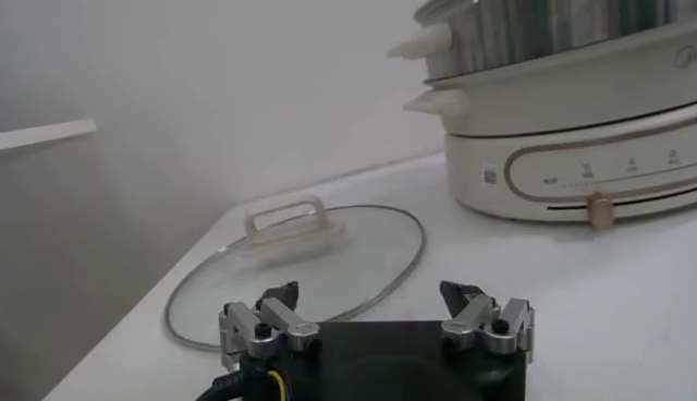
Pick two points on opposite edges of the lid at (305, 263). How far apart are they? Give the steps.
Actual size ≈ 29.2 cm
Endpoints: (172, 293), (424, 237)
Apparent size = √((424 − 172)² + (293 − 237)²) = 258 px
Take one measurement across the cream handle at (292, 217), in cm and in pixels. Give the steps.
Actual size ≈ 9.4 cm
Endpoints: (245, 229), (325, 210)
Apparent size = √((325 − 245)² + (229 − 210)²) = 82 px
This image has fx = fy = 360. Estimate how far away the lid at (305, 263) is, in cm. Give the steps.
Depth = focal length × actual size ÷ apparent size = 360 × 29.2 ÷ 258 = 40.7 cm
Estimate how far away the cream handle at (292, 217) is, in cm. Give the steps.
Depth = focal length × actual size ÷ apparent size = 360 × 9.4 ÷ 82 = 41.3 cm
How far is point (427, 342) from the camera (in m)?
0.16
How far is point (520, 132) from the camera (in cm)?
31.0
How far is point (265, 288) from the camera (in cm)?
36.5
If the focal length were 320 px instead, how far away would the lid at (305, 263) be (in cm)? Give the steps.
Depth = focal length × actual size ÷ apparent size = 320 × 29.2 ÷ 258 = 36.2 cm
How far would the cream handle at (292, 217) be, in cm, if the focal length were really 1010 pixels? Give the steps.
Depth = focal length × actual size ÷ apparent size = 1010 × 9.4 ÷ 82 = 115.8 cm
